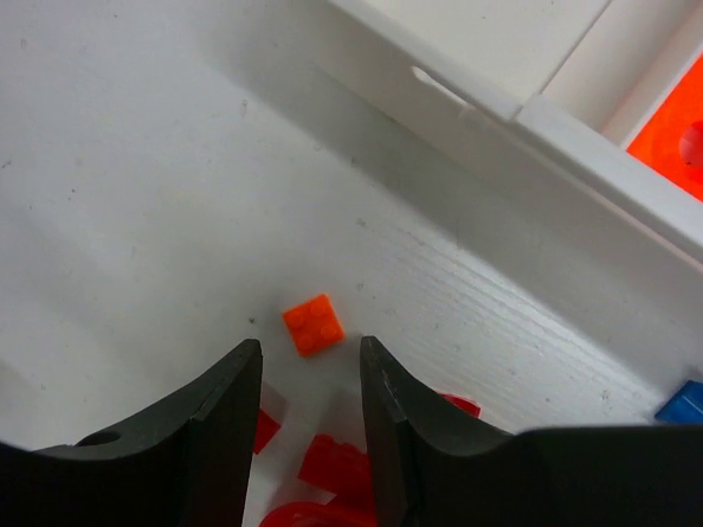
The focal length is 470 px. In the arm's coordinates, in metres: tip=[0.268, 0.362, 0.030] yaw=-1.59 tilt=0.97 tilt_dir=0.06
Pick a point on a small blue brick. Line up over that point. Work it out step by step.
Small blue brick: pixel (683, 409)
Going straight down, the gripper lands at: (311, 347)
Offset right in the image ~ 0.110 m
Offset up in the image ~ -0.019 m
Image right, in the arm's axes = (cos(yaw), sin(yaw)) = (cos(-1.59), sin(-1.59)) = (-0.019, -1.000)
Image up, in the arm's axes = (-sin(yaw), cos(yaw)) = (1.000, -0.019)
Move = offset right * image right + offset up * image up = 0.110 * (-0.019, -1.000) + (-0.019) * (1.000, -0.019) = (-0.021, -0.110) m
Target = tip + move = (0.268, 0.362) + (-0.021, -0.110) = (0.247, 0.252) m
Distance to move = sqrt((-0.021)**2 + (-0.110)**2) = 0.112 m
Lined up to begin with (within 0.02 m)? 0.112 >= 0.02, so no
